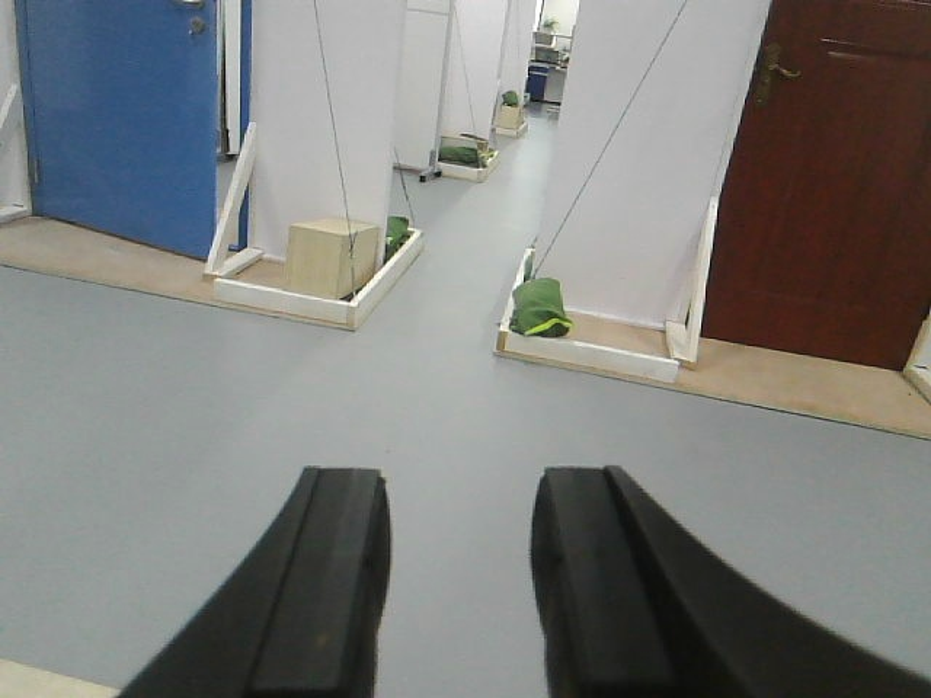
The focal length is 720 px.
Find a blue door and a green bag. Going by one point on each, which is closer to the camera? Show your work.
Blue door: at (124, 117), depth ≈ 300.0 cm
Green bag: at (541, 309), depth ≈ 257.1 cm
Depths: 257.1 < 300.0
Closer to the camera: green bag
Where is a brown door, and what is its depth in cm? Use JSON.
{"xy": [844, 175], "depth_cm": 272.6}
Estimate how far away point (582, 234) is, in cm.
295.8
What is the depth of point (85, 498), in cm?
158.8
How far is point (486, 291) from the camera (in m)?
3.205
